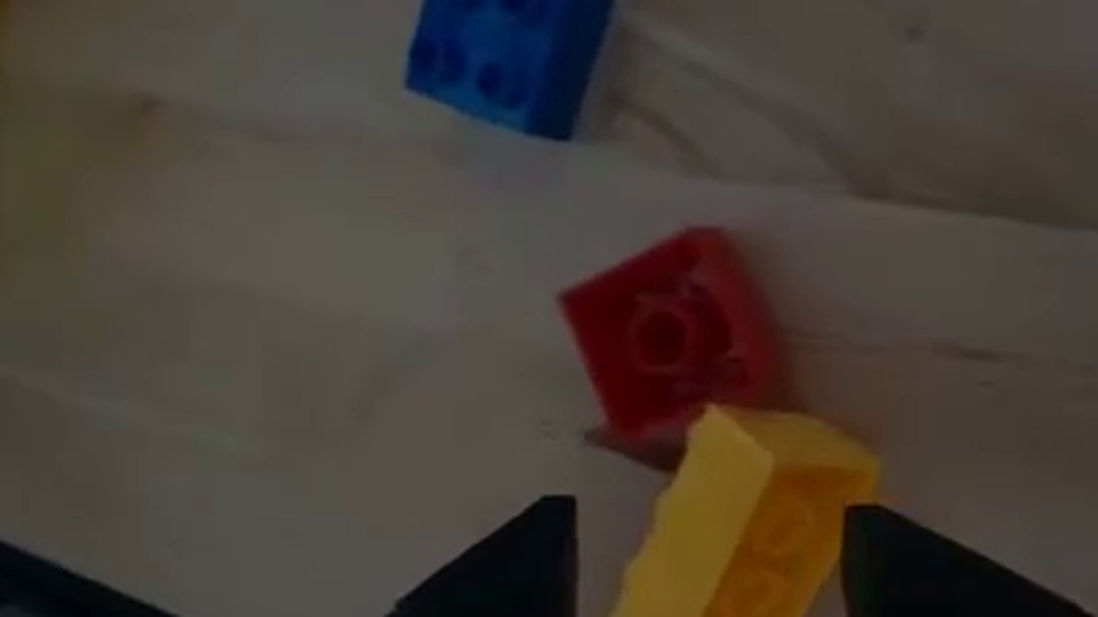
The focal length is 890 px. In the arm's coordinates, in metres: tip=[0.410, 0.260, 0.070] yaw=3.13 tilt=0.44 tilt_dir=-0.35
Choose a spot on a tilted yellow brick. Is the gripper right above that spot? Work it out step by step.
Tilted yellow brick: pixel (724, 574)
Where the gripper would land: (843, 398)
Gap right in the image ≈ -0.013 m
Gap up in the image ≈ -0.026 m
Image right, in the arm's axes = (cos(yaw), sin(yaw)) = (cos(3.13), sin(3.13)) = (-1.000, 0.012)
Image up, in the arm's axes = (-sin(yaw), cos(yaw)) = (-0.012, -1.000)
Move = gap right × image right + gap up × image up = -0.013 × (-1.000, 0.012) + (-0.026) × (-0.012, -1.000) = (0.013, 0.026) m
New position = tip + move = (0.410, 0.260) + (0.013, 0.026) = (0.423, 0.286) m
Length of the move = √(0.013² + 0.026²) = 0.029 m
Lined up (within 0.02 m)? 0.029 ≥ 0.02, so no
